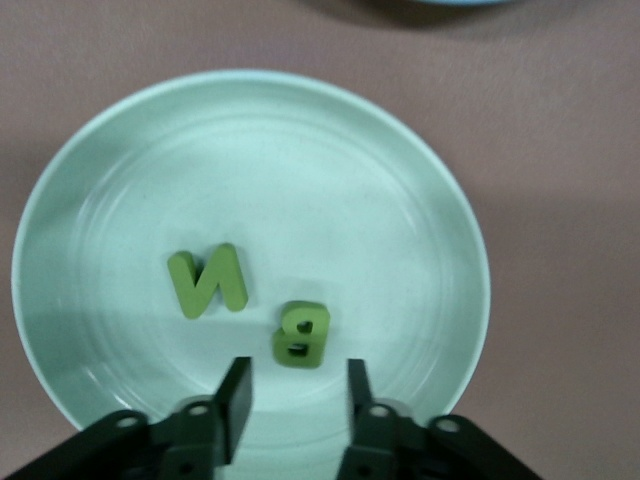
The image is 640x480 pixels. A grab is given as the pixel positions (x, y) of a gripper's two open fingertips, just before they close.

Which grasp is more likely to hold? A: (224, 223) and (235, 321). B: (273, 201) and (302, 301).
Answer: A

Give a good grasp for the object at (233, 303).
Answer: [[153, 288], [267, 267]]

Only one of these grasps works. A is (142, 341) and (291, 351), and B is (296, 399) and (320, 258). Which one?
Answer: B

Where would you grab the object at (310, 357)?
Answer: [[250, 330], [348, 334]]

